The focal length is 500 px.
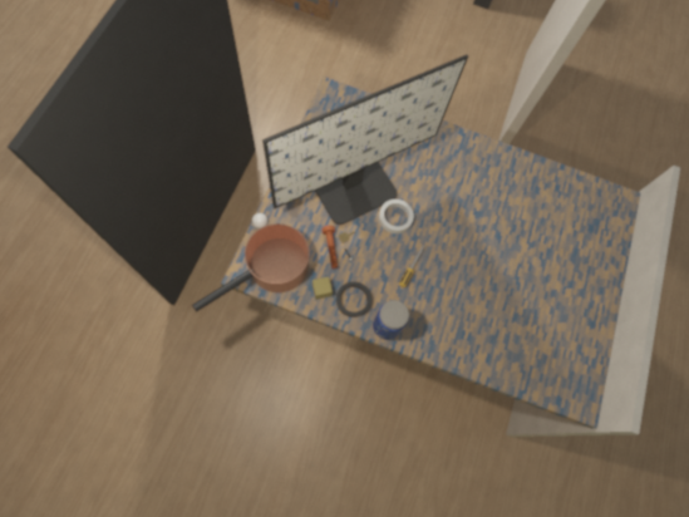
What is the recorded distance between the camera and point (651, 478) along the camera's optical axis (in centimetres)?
192.4

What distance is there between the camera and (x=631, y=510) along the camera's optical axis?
6.173 ft

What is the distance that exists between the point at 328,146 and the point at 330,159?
0.231 ft

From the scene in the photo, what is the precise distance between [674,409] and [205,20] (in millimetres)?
2253

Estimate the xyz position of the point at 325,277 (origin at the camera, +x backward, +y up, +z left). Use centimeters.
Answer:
(-137.3, -5.2, 5.1)

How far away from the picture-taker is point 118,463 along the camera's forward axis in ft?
6.028

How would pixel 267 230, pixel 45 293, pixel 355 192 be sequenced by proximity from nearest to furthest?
pixel 267 230
pixel 355 192
pixel 45 293

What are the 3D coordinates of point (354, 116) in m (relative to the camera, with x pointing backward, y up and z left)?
(-1.137, 0.322, -0.023)

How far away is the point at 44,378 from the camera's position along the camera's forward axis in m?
1.922

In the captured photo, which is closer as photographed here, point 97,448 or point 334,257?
point 334,257

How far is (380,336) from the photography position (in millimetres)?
1352

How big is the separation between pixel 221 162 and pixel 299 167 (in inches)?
33.09

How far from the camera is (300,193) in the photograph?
134.7cm

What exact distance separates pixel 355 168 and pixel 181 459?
4.115 feet

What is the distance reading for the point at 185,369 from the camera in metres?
1.962

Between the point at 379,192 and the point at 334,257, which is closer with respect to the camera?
the point at 334,257

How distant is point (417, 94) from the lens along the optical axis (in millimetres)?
1195
